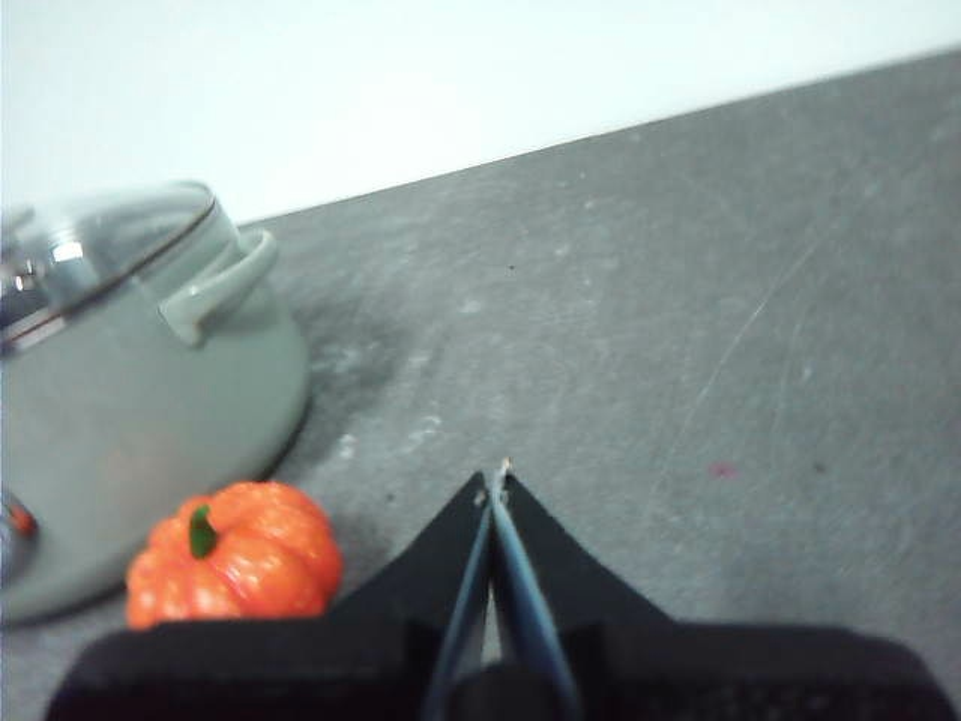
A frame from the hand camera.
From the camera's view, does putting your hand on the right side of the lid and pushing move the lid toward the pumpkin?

no

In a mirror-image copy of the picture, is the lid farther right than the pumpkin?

yes

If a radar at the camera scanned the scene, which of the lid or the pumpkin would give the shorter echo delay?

the pumpkin

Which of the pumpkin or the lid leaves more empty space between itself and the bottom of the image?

the lid

